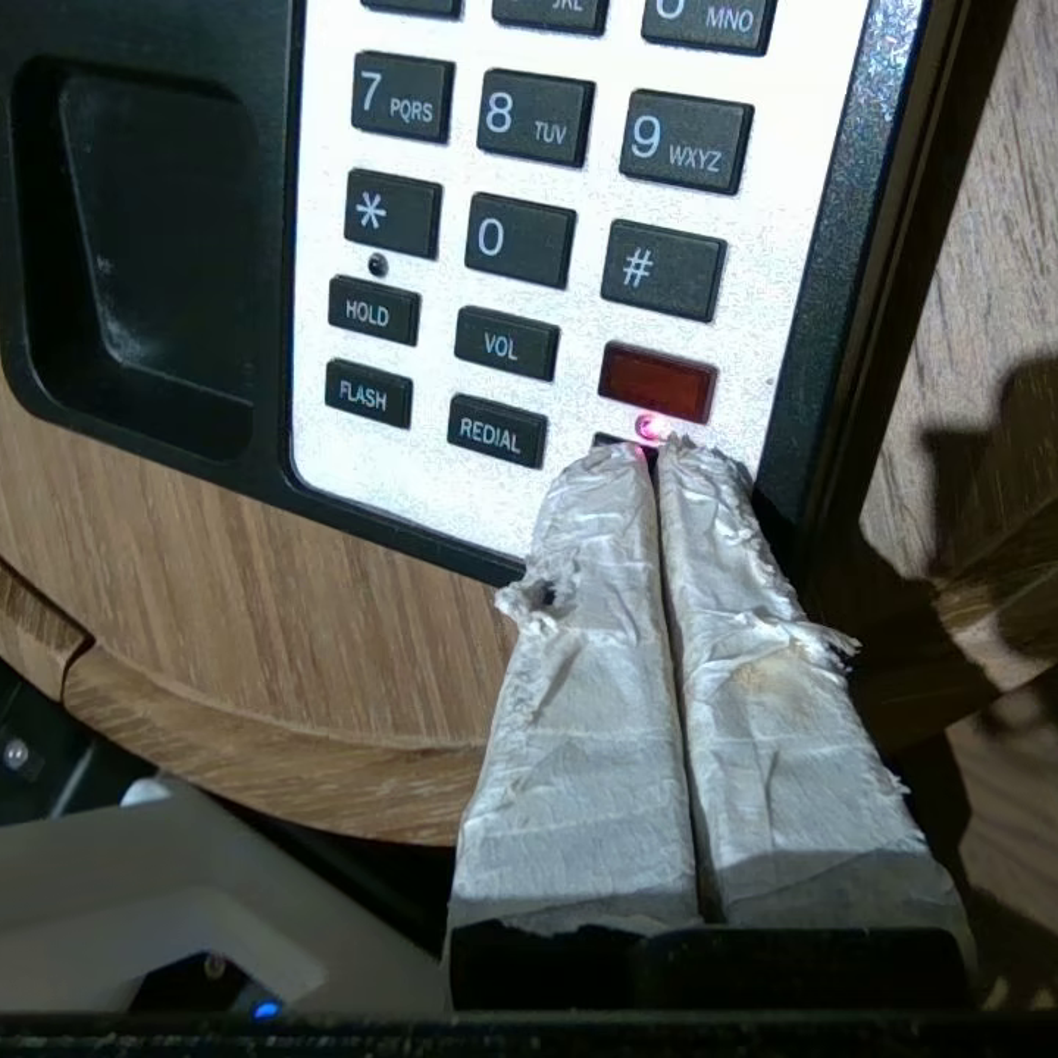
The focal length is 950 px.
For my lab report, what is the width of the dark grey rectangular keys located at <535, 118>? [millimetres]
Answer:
around 10 mm
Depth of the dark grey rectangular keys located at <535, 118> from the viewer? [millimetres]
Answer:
around 119 mm
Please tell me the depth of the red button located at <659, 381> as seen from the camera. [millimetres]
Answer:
around 123 mm
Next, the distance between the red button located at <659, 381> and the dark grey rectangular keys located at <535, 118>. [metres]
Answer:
around 0.036 m
